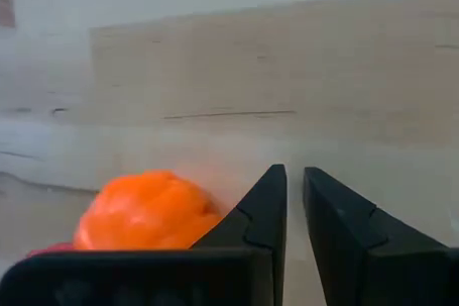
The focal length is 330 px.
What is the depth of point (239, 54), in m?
0.115
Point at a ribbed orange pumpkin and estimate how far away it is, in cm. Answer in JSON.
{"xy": [150, 211], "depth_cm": 10.2}
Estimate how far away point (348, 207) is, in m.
0.075
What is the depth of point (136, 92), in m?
0.138
